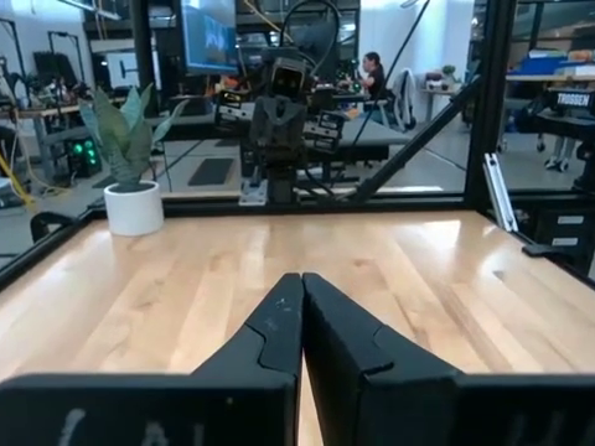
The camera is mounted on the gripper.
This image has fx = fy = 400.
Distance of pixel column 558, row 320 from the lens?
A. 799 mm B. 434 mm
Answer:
B. 434 mm
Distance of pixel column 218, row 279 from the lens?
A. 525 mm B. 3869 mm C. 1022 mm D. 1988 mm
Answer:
A. 525 mm
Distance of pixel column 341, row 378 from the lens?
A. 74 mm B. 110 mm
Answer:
A. 74 mm
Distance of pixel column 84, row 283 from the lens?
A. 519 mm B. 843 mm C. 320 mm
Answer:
A. 519 mm
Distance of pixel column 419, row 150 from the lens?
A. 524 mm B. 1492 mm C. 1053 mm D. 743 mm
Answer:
D. 743 mm
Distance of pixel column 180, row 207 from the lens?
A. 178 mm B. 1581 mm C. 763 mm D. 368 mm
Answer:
C. 763 mm
